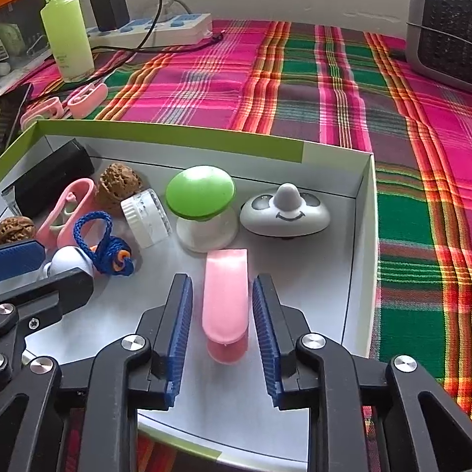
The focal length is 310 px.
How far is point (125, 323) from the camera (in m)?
0.135
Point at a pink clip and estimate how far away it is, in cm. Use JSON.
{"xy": [225, 301], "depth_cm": 11.4}
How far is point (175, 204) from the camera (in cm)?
14.0
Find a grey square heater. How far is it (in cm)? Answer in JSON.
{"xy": [454, 34], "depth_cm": 21.5}
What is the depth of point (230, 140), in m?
0.168
